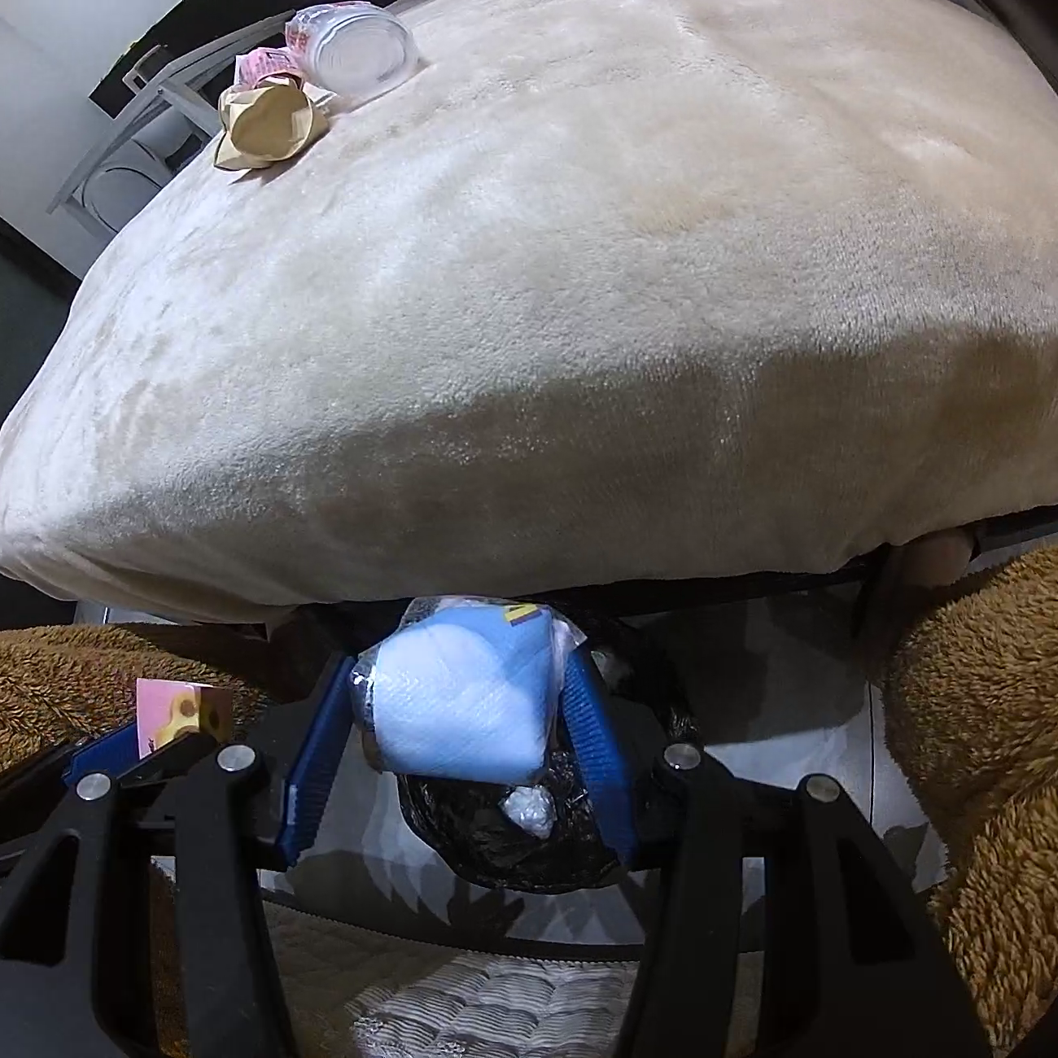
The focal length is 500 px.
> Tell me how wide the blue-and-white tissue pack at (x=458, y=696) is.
Approximately 48 millimetres
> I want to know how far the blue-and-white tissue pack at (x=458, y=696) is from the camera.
Approximately 108 millimetres
